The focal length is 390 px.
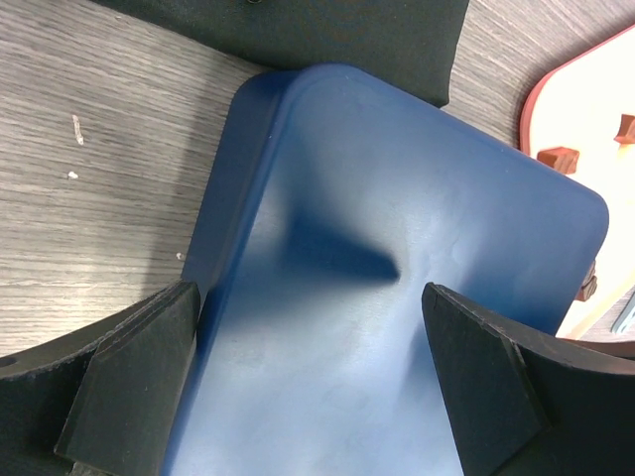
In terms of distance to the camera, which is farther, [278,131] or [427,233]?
[427,233]

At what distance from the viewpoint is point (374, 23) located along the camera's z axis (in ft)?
0.593

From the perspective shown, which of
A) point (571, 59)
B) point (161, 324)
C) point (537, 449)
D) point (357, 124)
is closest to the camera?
point (537, 449)

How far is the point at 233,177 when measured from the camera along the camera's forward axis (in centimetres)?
14.2

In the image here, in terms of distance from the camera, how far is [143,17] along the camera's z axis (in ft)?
0.472

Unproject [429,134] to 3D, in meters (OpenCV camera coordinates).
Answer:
(0.041, -0.039, 0.143)

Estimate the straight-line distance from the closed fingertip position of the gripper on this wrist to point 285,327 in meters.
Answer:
0.018

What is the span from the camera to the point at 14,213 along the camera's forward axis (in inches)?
5.75

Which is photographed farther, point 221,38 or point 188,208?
point 188,208

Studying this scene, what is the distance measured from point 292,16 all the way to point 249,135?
0.211 feet

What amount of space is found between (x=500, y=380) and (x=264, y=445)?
0.347 ft

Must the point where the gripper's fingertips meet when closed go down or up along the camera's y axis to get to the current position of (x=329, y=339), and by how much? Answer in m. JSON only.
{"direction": "down", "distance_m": 0.021}

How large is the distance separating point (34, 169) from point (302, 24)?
0.122 meters

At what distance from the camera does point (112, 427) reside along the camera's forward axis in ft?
0.278

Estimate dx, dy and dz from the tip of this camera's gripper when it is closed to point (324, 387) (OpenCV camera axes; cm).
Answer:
(0.6, 4.2, 0.9)

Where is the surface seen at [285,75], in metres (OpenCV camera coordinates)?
(-0.012, -0.057, 0.135)

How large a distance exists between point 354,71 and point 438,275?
8.8cm

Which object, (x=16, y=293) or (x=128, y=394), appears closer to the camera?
(x=128, y=394)

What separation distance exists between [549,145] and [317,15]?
0.743 ft

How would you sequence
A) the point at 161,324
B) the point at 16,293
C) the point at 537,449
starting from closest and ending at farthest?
the point at 537,449 → the point at 161,324 → the point at 16,293

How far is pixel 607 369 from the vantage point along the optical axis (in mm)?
62

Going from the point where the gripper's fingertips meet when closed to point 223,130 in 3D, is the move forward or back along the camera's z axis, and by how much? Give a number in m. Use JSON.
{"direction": "forward", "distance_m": 0.024}

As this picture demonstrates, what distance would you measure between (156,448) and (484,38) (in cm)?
27.1

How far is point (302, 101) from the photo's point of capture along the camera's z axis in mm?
123

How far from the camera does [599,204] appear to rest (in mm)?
190

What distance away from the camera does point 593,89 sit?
1.018 feet

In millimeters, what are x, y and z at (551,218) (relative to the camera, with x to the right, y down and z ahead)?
(109, -10, 180)
